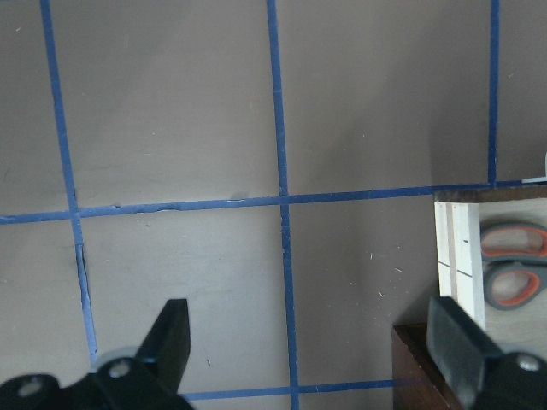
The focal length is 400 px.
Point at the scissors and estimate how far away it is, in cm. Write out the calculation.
Pixel: (515, 247)
Endpoints: (514, 223), (514, 308)
Apparent size = 308 - 223 = 85 px
Physical size ~ 7.4 cm
Depth = focal length * physical size / apparent size = 400 * 7.4 / 85 = 34.8 cm
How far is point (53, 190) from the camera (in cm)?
43.9
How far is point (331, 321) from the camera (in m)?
0.471
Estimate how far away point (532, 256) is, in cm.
34.6
